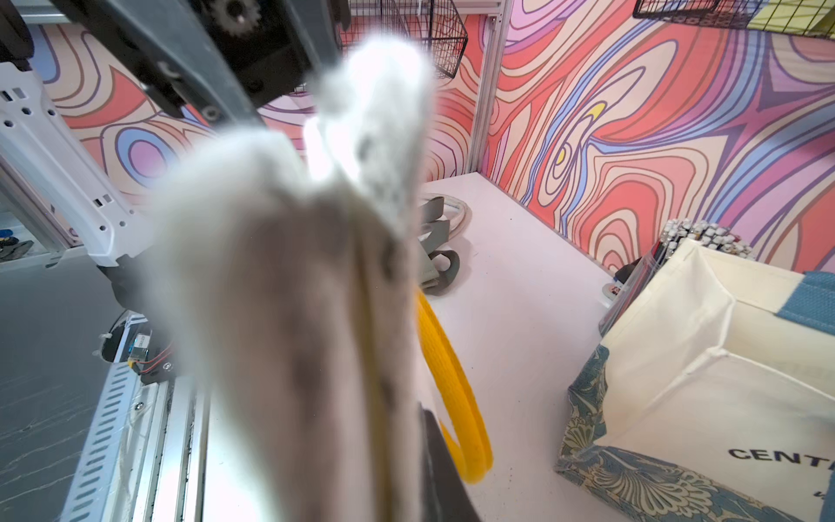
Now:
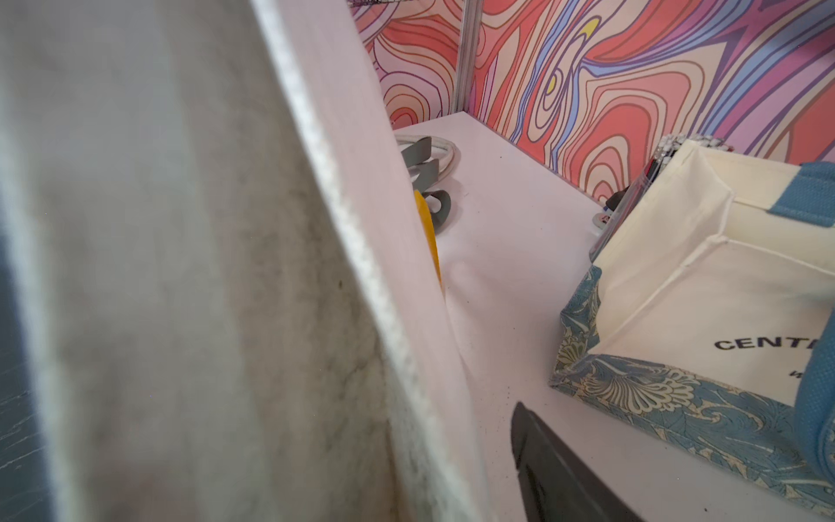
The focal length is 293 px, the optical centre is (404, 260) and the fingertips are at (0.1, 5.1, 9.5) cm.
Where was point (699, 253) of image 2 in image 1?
[701, 363]
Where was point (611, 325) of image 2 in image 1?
[617, 417]
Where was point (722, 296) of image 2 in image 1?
[730, 405]
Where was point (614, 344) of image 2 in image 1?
[622, 438]
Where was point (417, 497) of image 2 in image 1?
out of view
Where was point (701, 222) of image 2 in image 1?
[704, 323]
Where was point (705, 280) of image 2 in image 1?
[710, 387]
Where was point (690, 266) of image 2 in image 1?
[692, 373]
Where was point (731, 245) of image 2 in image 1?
[732, 358]
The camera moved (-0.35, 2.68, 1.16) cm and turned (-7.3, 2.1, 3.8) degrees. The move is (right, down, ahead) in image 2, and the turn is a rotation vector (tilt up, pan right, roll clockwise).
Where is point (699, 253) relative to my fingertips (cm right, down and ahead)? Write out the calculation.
Same point in image 1: (701, 363)
Lens distortion: small, but non-square pixels can throw off triangulation
Estimated depth ≈ 17.5 cm
Right of the camera ≈ 17.8 cm
Down from the camera ≈ -0.4 cm
From the fingertips = (right, down, depth) - fingertips = (17.8, -0.4, 17.5) - (0.1, 5.1, 9.5) = (17.7, -5.5, 8.0) cm
Would closing now pinch that exact spot? no
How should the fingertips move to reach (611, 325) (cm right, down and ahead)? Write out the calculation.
Same point in image 1: (617, 417)
Lens distortion: small, but non-square pixels can throw off triangulation
Estimated depth ≈ 27.1 cm
Right of the camera ≈ 19.3 cm
Down from the camera ≈ 5.6 cm
From the fingertips = (right, down, depth) - fingertips = (19.3, 5.6, 27.1) - (0.1, 5.1, 9.5) = (19.2, 0.5, 17.6) cm
Would closing now pinch that exact spot? no
